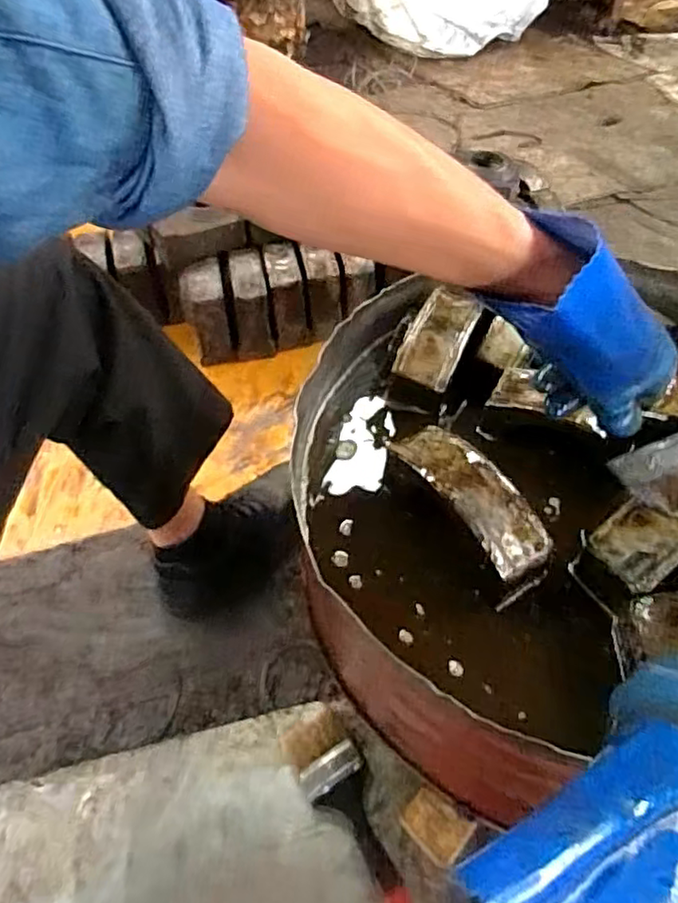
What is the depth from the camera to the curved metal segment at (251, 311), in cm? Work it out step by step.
Opposite edges: (243, 251), (257, 358)
Actual size across the line of sight ≈ 21.9 cm
Apparent size = sqrt((257 - 243)^2 + (358 - 251)^2) = 108 px
Focal length ≈ 610 px
Distance from the camera = focal length * actual size / apparent size = 610 * 21.9 / 108 = 123.7 cm
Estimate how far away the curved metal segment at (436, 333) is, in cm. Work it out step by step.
Opposite edges: (457, 292), (414, 385)
Actual size across the line of sight ≈ 11.3 cm
Apparent size = sqrt((457 - 414)^2 + (385 - 292)^2) = 102 px
Distance from the camera = focal length * actual size / apparent size = 610 * 11.3 / 102 = 67.6 cm
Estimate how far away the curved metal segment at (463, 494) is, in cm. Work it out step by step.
Opposite edges: (420, 431), (540, 569)
Actual size across the line of sight ≈ 15.9 cm
Apparent size = sqrt((540 - 420)^2 + (569 - 431)^2) = 183 px
Distance from the camera = focal length * actual size / apparent size = 610 * 15.9 / 183 = 53.0 cm
